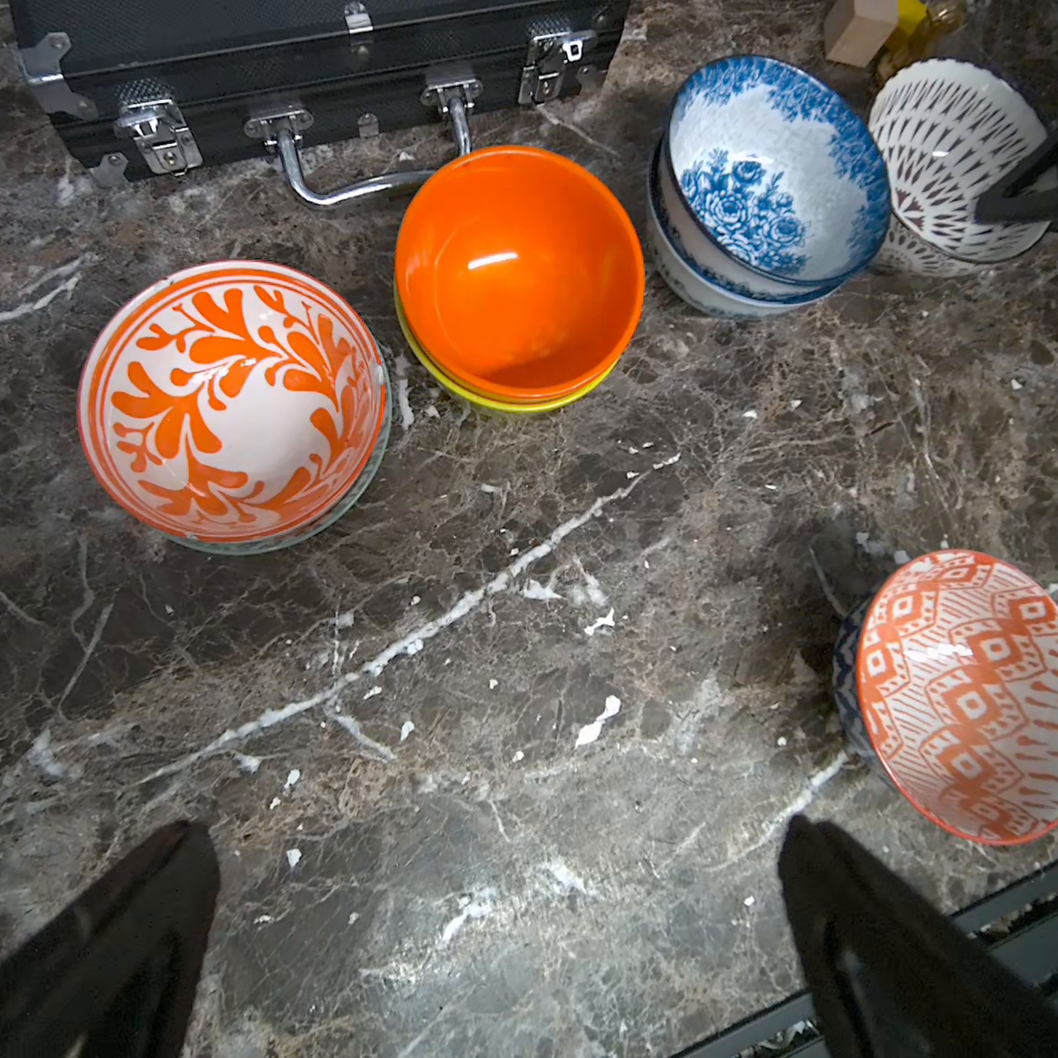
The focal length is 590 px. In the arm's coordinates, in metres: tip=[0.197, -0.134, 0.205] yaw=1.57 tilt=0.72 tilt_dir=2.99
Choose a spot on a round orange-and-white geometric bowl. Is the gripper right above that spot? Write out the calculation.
Round orange-and-white geometric bowl: pixel (976, 696)
Where the gripper would land: (444, 731)
Gap right in the image ≈ 0.264 m
Gap up in the image ≈ 0.015 m
Image right, in the arm's axes = (cos(yaw), sin(yaw)) = (cos(1.57), sin(1.57)) = (0.001, 1.000)
Image up, in the arm's axes = (-sin(yaw), cos(yaw)) = (-1.000, 0.001)
Move = gap right * image right + gap up * image up = 0.264 * (0.001, 1.000) + 0.015 * (-1.000, 0.001) = (-0.015, 0.264) m
New position = tip + move = (0.197, -0.134) + (-0.015, 0.264) = (0.182, 0.130) m
Length of the move = sqrt((-0.015)^2 + 0.264^2) = 0.264 m
Lined up (within 0.02 m)? 0.264 >= 0.02, so no
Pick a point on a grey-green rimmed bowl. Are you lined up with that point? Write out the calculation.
Grey-green rimmed bowl: pixel (358, 491)
Where the gripper would land: (444, 731)
Gap right in the image ≈ -0.040 m
Gap up in the image ≈ 0.092 m
Image right, in the arm's axes = (cos(yaw), sin(yaw)) = (cos(1.57), sin(1.57)) = (0.001, 1.000)
Image up, in the arm's axes = (-sin(yaw), cos(yaw)) = (-1.000, 0.001)
Move = gap right * image right + gap up * image up = -0.040 * (0.001, 1.000) + 0.092 * (-1.000, 0.001) = (-0.092, -0.040) m
New position = tip + move = (0.197, -0.134) + (-0.092, -0.040) = (0.105, -0.174) m
Length of the move = sqrt((-0.092)^2 + (-0.040)^2) = 0.100 m
Lined up (within 0.02 m)? 0.100 >= 0.02, so no
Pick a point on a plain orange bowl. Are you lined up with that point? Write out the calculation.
Plain orange bowl: pixel (517, 266)
Where the gripper would land: (444, 731)
Gap right in the image ≈ 0.030 m
Gap up in the image ≈ 0.210 m
Image right, in the arm's axes = (cos(yaw), sin(yaw)) = (cos(1.57), sin(1.57)) = (0.001, 1.000)
Image up, in the arm's axes = (-sin(yaw), cos(yaw)) = (-1.000, 0.001)
Move = gap right * image right + gap up * image up = 0.030 * (0.001, 1.000) + 0.210 * (-1.000, 0.001) = (-0.210, 0.030) m
New position = tip + move = (0.197, -0.134) + (-0.210, 0.030) = (-0.013, -0.104) m
Length of the move = sqrt((-0.210)^2 + 0.030^2) = 0.212 m
Lined up (within 0.02 m)? 0.212 >= 0.02, so no
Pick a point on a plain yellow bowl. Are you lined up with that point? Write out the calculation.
Plain yellow bowl: pixel (502, 406)
Where the gripper would land: (444, 731)
Gap right in the image ≈ 0.020 m
Gap up in the image ≈ 0.132 m
Image right, in the arm's axes = (cos(yaw), sin(yaw)) = (cos(1.57), sin(1.57)) = (0.001, 1.000)
Image up, in the arm's axes = (-sin(yaw), cos(yaw)) = (-1.000, 0.001)
Move = gap right * image right + gap up * image up = 0.020 * (0.001, 1.000) + 0.132 * (-1.000, 0.001) = (-0.132, 0.020) m
New position = tip + move = (0.197, -0.134) + (-0.132, 0.020) = (0.065, -0.114) m
Length of the move = sqrt((-0.132)^2 + 0.020^2) = 0.134 m
Lined up (within 0.02 m)? 0.134 >= 0.02, so no
